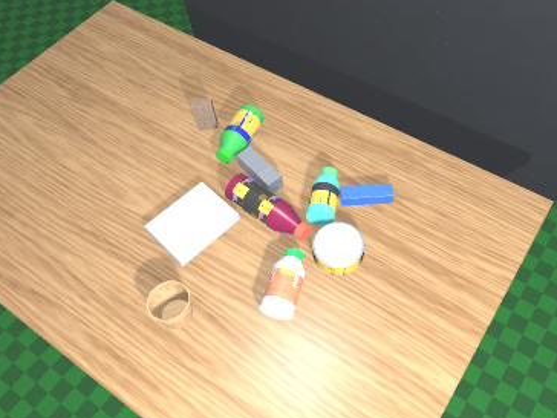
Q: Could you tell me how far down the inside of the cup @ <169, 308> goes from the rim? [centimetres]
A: 5.0 centimeters
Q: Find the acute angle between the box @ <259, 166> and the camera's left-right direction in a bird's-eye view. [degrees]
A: 51°
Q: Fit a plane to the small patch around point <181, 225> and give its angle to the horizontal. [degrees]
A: 0°
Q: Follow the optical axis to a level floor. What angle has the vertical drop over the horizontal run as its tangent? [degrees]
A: 56°
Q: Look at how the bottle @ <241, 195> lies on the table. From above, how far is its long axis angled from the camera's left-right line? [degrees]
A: 41°
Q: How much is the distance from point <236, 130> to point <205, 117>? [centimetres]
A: 8.4 centimeters
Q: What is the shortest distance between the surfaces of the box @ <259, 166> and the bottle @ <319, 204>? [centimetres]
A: 5.7 centimeters
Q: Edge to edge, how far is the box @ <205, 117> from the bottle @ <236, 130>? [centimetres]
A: 3.3 centimeters
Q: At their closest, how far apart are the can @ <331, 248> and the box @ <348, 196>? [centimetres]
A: 5.1 centimeters
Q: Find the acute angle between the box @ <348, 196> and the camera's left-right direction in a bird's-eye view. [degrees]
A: 0°
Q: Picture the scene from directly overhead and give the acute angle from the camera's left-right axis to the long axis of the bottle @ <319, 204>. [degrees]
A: 77°
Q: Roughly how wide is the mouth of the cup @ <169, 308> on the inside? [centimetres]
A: 6.1 centimeters
